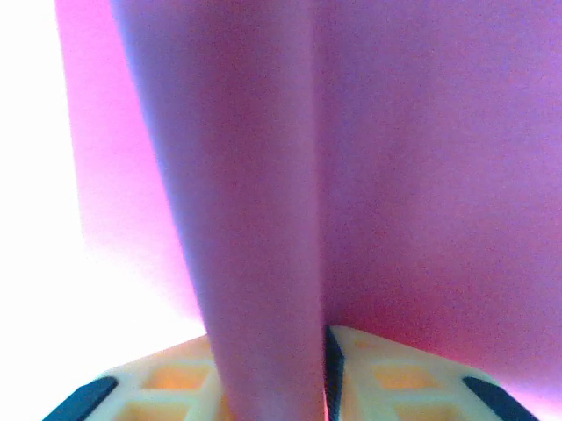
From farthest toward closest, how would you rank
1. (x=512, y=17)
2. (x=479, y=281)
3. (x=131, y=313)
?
(x=131, y=313) → (x=479, y=281) → (x=512, y=17)

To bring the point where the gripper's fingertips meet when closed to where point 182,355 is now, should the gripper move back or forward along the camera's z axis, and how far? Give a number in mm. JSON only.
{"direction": "back", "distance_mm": 22}

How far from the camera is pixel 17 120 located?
0.087 m

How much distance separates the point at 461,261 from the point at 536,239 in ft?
0.054

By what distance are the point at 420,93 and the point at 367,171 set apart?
0.019 metres

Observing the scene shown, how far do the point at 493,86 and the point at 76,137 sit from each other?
94mm

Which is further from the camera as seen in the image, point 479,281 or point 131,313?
point 131,313

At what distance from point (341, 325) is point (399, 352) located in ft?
0.057

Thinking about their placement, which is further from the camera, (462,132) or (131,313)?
(131,313)

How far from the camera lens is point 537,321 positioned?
3.38 inches

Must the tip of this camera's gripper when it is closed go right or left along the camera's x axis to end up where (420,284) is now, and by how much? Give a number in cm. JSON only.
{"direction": "right", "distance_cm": 3.3}

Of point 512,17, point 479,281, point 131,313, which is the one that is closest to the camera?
point 512,17

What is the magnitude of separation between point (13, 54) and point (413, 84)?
3.56 inches

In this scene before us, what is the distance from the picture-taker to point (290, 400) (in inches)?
2.60

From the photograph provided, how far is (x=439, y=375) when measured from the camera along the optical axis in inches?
2.48

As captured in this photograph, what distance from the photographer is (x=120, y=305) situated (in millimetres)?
105

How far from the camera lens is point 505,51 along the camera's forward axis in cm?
6.3

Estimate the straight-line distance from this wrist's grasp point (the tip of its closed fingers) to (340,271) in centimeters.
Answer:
2.5

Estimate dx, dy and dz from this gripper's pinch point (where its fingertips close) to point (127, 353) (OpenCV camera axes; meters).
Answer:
(-0.052, 0.011, 0.019)

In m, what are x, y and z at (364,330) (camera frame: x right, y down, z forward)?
(0.022, 0.031, 0.092)

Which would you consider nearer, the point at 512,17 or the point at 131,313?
the point at 512,17

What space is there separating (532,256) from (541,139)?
28 mm

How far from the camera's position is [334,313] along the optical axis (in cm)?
9.0

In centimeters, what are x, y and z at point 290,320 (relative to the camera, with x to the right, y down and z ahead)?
(0.1, 1.9, 6.2)

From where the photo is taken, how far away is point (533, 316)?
0.086 meters

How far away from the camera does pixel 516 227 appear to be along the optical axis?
77 millimetres

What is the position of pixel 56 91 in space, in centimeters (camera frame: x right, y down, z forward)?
(-5.4, -2.9, 8.1)
